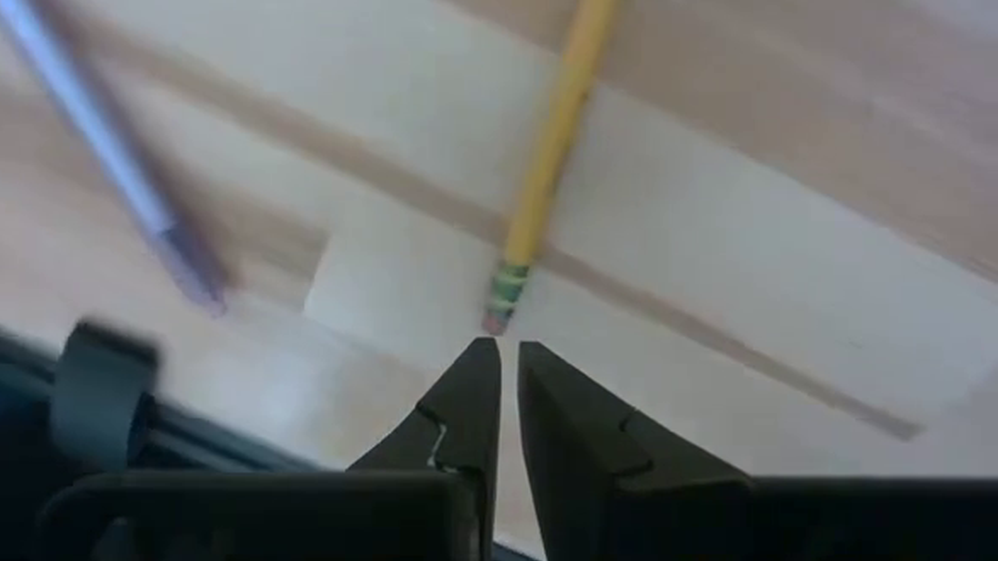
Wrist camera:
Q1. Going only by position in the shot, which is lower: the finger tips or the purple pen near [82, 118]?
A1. the finger tips

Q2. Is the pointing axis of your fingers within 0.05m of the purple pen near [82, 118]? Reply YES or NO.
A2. NO

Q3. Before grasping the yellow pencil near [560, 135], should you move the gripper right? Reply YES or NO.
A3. YES

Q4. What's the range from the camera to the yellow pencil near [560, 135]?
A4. 0.114m

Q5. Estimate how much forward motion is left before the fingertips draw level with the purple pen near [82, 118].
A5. 0.037m

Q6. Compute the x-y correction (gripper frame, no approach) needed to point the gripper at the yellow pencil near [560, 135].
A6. right: 0.011m; up: 0.041m

